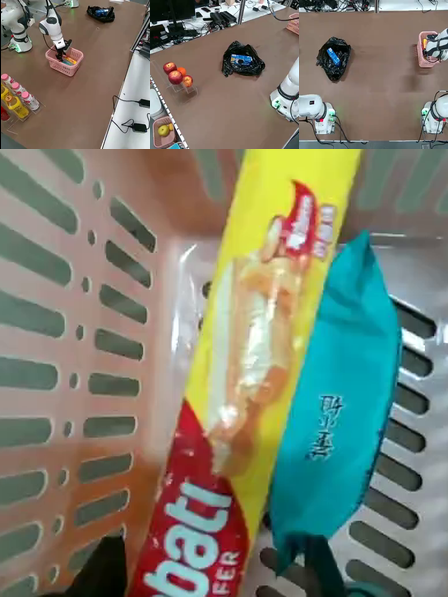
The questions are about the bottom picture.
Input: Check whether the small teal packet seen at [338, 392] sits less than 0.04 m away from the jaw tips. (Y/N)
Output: N.
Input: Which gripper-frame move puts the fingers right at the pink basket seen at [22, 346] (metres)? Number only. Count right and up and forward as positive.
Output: (-0.051, +0.071, -0.026)
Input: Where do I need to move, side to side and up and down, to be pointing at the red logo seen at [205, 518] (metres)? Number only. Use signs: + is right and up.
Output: (-0.001, +0.027)
